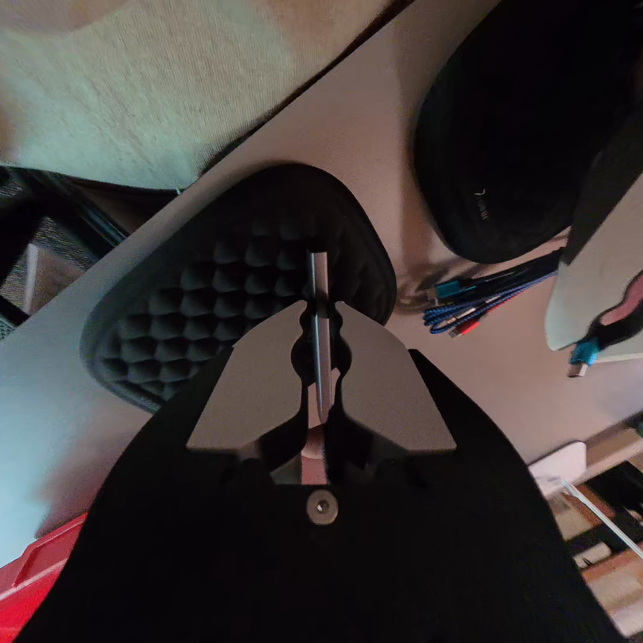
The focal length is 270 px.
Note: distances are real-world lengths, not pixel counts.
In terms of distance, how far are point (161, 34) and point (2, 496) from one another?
316 mm

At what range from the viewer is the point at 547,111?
0.435 feet

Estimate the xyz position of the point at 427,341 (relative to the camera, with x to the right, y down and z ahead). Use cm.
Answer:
(8.8, 1.7, 22.5)

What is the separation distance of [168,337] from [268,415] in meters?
0.10

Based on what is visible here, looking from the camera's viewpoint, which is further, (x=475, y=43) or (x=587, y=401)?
(x=587, y=401)

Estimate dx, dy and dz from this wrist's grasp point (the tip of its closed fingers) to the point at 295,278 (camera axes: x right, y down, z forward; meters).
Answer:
(-0.014, -0.015, 0.004)

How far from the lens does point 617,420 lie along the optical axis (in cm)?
40.4

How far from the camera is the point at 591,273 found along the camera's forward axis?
0.385ft

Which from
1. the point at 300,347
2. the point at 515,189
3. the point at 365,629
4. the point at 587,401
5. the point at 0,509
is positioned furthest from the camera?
the point at 587,401

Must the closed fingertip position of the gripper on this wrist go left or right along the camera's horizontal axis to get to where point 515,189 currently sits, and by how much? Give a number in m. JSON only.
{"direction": "right", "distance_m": 0.109}

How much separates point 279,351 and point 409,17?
0.15 metres

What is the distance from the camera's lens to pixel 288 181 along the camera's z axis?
12.8 cm

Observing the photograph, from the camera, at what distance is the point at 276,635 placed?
0.121 feet

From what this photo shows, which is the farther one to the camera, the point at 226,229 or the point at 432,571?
the point at 226,229

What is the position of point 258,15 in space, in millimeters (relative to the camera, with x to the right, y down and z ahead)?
(-22, -108, 95)

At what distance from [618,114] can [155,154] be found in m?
0.24

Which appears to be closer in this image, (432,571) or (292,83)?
(432,571)

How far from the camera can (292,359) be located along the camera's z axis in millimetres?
90

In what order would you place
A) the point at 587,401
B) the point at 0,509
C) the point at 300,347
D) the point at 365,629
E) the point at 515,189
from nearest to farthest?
the point at 365,629 < the point at 300,347 < the point at 515,189 < the point at 0,509 < the point at 587,401

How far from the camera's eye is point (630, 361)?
31.9 cm

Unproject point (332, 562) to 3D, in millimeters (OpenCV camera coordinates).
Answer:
(2, 39, 43)

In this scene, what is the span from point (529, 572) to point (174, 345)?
162 mm

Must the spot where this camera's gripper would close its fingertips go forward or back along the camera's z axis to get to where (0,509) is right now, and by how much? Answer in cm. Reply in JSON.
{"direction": "forward", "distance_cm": 6.5}

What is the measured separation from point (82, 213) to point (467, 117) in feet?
1.23

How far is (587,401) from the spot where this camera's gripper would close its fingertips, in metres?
0.42

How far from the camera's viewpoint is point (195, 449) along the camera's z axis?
0.06m

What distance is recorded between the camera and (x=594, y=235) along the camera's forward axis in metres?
0.11
